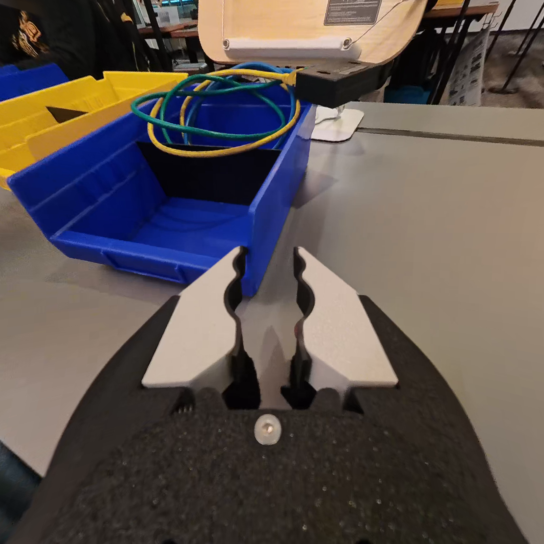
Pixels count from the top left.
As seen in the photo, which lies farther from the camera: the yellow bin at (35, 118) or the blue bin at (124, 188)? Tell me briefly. The yellow bin is farther.
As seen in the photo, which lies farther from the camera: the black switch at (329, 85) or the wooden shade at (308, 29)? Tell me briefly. The wooden shade is farther.
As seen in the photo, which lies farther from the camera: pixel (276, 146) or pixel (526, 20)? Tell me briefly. Pixel (526, 20) is farther.
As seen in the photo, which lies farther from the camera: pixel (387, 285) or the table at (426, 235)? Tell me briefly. The table at (426, 235) is farther.
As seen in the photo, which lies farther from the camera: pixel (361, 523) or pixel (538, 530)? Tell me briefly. Pixel (538, 530) is farther.
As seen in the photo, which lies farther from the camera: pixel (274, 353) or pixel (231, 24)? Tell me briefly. Pixel (231, 24) is farther.
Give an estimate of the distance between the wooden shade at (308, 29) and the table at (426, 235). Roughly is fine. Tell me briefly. Around 34 centimetres.
